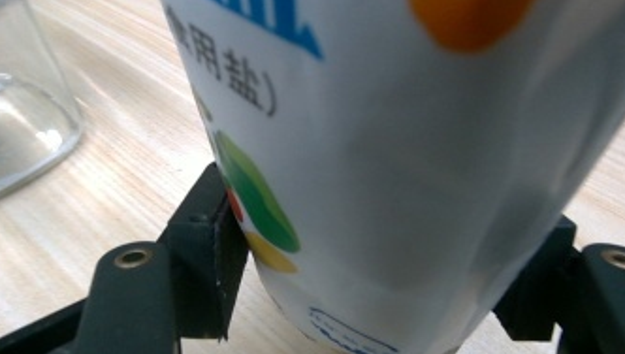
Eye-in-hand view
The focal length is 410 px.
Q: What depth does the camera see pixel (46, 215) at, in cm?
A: 15.5 cm
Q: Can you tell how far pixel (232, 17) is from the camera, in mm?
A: 41 mm
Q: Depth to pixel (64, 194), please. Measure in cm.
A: 16.1 cm
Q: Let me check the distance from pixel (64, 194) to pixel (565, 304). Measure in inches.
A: 6.6 in
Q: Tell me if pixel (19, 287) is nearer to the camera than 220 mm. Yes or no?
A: Yes
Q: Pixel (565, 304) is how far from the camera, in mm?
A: 72 mm
